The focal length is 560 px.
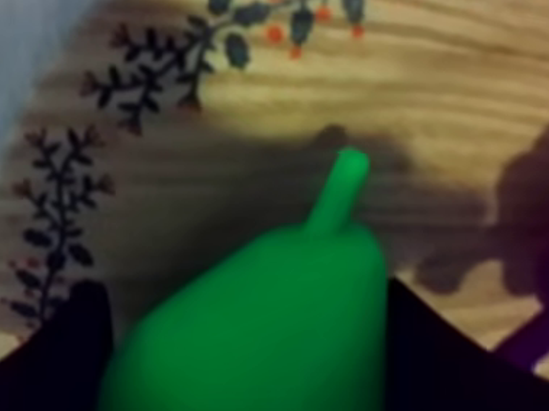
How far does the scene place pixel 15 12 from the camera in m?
0.12

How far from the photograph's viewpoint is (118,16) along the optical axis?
0.11 meters

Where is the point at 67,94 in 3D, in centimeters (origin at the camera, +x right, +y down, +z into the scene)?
(-4.6, -2.5, 11.8)

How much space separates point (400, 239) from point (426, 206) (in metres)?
0.01

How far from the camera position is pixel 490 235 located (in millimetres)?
150

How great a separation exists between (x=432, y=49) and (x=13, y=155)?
0.335 ft

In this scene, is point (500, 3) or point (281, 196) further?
point (281, 196)

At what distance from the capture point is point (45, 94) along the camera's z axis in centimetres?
11.7

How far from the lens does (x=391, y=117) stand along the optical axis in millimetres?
131

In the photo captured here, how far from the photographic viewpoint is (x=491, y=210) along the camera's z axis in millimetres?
146

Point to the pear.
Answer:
(257, 335)

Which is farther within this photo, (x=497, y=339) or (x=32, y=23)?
(x=497, y=339)

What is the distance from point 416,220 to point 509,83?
44 millimetres

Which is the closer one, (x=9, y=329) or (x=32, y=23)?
(x=32, y=23)

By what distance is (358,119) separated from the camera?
0.426ft

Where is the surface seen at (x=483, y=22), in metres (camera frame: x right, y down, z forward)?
(0.049, -0.042, 0.119)

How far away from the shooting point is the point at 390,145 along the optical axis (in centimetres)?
13.4

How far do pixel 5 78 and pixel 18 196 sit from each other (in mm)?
30
